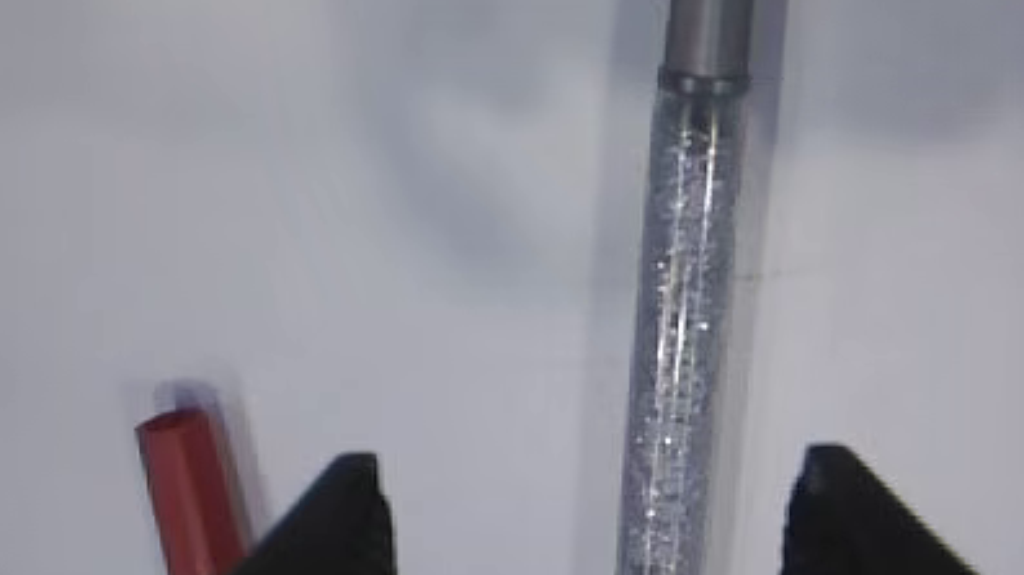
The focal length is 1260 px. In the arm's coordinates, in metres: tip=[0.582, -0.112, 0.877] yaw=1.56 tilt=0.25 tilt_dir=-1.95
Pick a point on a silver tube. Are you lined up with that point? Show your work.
Silver tube: pixel (695, 171)
Where the gripper would land: (688, 225)
Error right in the image: about 0.001 m
Error up in the image: about 0.009 m
Image right, in the arm's axes = (cos(yaw), sin(yaw)) = (cos(1.56), sin(1.56)) = (0.011, 1.000)
Image up, in the arm's axes = (-sin(yaw), cos(yaw)) = (-1.000, 0.011)
Move = error right * image right + error up * image up = 0.001 * (0.011, 1.000) + 0.009 * (-1.000, 0.011) = (-0.009, 0.001) m
Goal = tip + move = (0.582, -0.112) + (-0.009, 0.001) = (0.573, -0.111) m
Length of the move = sqrt((-0.009)^2 + 0.001^2) = 0.009 m
Lined up (within 0.02 m)? 0.009 < 0.02, so yes
